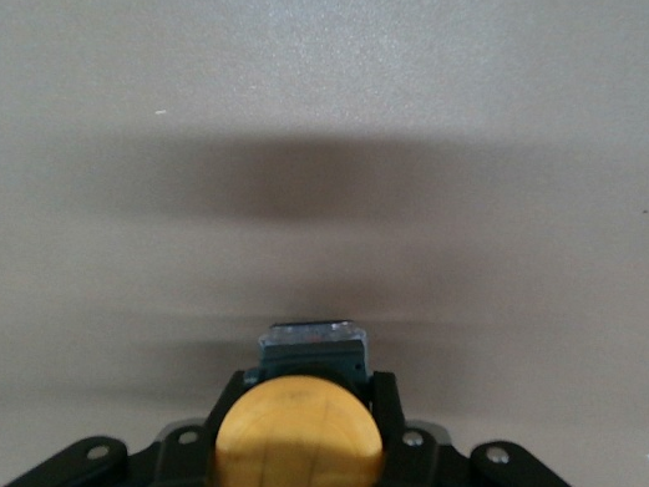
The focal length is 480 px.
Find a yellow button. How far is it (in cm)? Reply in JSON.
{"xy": [299, 457], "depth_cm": 10.2}
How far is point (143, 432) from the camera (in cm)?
19.1
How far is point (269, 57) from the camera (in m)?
0.16
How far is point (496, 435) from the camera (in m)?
0.19
